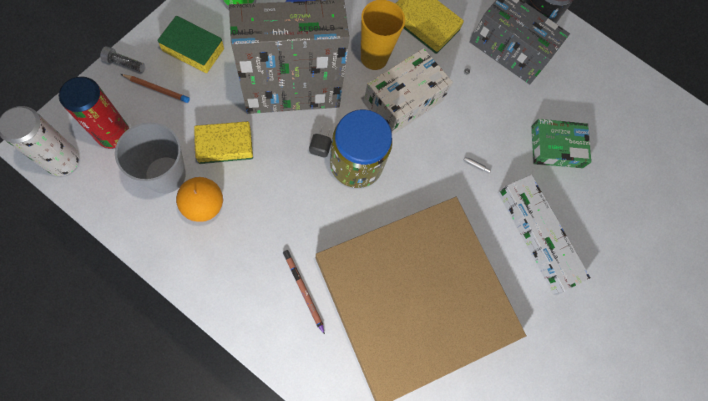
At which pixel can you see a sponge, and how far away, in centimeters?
(430, 22), 90.4 centimeters

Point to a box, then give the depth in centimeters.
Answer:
[560,144], 85.4 centimeters

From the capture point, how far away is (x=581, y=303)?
31.79 inches

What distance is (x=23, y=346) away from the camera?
4.290ft

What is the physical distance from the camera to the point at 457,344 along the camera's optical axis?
0.736m

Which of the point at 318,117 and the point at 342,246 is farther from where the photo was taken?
the point at 318,117

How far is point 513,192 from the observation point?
810 millimetres

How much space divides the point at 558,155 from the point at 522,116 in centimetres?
9.8

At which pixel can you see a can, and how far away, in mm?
(38,140), 685 mm

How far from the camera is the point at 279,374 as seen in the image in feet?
2.413

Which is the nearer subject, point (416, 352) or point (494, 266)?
point (416, 352)

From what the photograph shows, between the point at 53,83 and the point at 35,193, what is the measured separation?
0.339m

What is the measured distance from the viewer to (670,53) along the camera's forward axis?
5.790 feet

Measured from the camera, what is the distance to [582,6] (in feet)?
5.873

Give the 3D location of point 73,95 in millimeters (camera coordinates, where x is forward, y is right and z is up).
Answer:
(689, -374, 140)

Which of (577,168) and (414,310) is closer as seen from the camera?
(414,310)

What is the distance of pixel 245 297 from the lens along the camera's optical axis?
30.02 inches

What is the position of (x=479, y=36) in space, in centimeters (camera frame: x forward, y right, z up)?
(90.2, 21.9, 28.7)

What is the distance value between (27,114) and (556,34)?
2.623 feet

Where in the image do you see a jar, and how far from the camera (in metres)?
[360, 148], 0.728 metres

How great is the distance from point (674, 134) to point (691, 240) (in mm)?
191
